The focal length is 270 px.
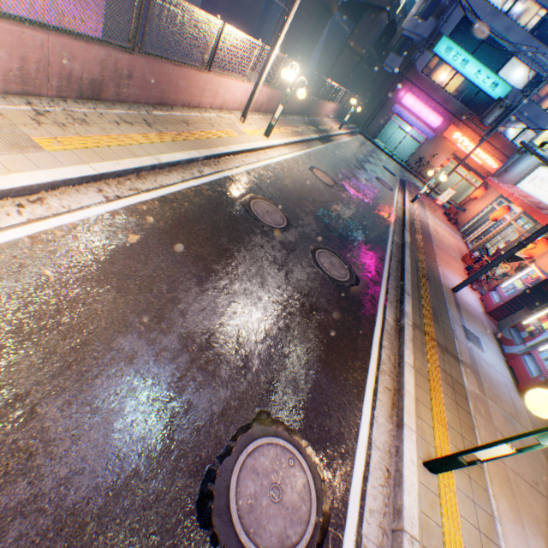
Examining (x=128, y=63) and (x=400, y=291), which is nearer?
(x=128, y=63)

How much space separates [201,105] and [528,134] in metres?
32.4

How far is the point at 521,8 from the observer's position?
22672 mm

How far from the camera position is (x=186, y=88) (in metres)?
7.52

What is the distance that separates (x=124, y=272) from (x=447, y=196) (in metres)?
20.9

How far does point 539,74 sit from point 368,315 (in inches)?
1276

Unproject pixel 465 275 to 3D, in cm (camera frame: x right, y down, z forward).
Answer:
(852, 6, 1220)

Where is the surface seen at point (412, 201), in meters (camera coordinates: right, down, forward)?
(8.49, -4.44, 16.81)

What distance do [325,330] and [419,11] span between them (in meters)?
36.0

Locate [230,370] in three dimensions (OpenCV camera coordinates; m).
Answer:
(-0.56, 1.25, 3.56)

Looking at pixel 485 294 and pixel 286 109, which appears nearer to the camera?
pixel 485 294

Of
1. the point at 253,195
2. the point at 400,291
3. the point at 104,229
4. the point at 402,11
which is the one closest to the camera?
the point at 104,229

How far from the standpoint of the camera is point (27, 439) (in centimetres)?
223

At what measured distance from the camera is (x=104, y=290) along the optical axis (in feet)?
11.1

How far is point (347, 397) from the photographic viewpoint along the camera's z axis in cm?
428

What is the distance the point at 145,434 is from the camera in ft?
8.72

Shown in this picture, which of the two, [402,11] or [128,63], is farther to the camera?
[402,11]

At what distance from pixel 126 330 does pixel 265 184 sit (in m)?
5.96

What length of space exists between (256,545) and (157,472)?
1.14m

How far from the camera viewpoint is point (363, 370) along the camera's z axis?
489 centimetres

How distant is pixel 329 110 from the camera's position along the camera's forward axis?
70.8ft

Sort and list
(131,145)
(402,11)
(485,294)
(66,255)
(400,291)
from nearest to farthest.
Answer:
(66,255) < (131,145) < (400,291) < (485,294) < (402,11)

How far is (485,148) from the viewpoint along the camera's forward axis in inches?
1080
